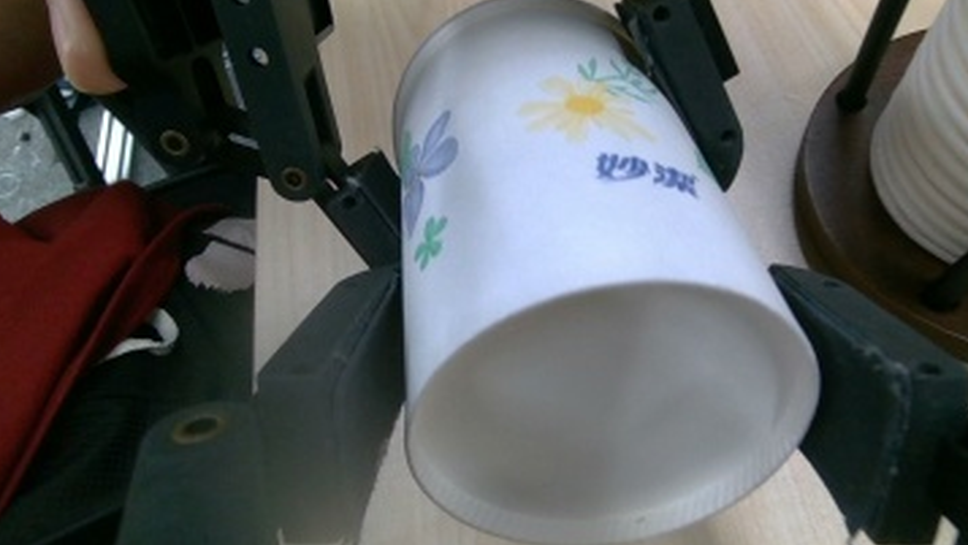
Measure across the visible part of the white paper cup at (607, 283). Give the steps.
Physical size ~ 8.6 cm
Edges: (597, 9), (617, 540)
Apparent size = sqrt((617 - 597)**2 + (540 - 9)**2) = 531 px
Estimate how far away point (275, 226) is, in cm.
20.8
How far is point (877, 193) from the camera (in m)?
0.160
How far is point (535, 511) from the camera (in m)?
0.077
